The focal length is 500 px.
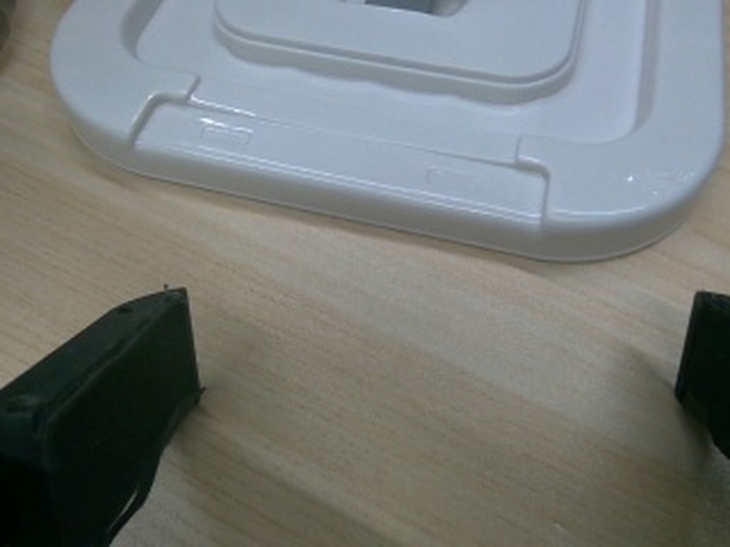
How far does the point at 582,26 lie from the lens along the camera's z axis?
131 mm

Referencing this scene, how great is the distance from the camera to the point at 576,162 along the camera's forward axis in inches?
4.13

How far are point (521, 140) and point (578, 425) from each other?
0.061m

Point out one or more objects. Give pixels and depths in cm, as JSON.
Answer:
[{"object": "white lid", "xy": [423, 112], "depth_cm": 12.2}]

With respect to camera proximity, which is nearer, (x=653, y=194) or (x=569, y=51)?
(x=653, y=194)

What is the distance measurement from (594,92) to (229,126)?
0.298 feet

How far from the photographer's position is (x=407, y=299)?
0.106m

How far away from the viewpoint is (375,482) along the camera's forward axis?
0.090m

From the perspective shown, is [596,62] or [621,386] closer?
[621,386]

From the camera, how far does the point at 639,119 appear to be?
11.5 centimetres

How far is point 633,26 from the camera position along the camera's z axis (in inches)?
5.21

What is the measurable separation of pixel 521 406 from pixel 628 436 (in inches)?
0.80

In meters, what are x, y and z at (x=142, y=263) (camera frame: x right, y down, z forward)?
(-0.050, -0.002, 0.114)

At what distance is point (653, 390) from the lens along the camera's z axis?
0.308 feet

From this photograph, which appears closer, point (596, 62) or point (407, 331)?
point (407, 331)

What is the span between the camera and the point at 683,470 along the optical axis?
87 millimetres

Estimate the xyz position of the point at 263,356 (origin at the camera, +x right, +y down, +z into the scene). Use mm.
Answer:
(-20, 17, 102)

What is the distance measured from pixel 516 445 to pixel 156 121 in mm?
106
